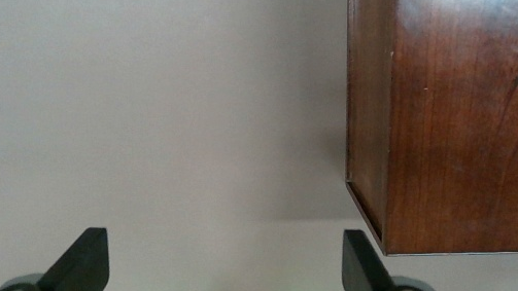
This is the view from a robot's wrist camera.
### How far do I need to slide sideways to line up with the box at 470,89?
Right by 24.0 cm

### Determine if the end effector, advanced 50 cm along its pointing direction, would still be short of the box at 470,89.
No

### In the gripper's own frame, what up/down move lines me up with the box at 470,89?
Up by 5.1 cm

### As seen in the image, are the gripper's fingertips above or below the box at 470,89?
Below

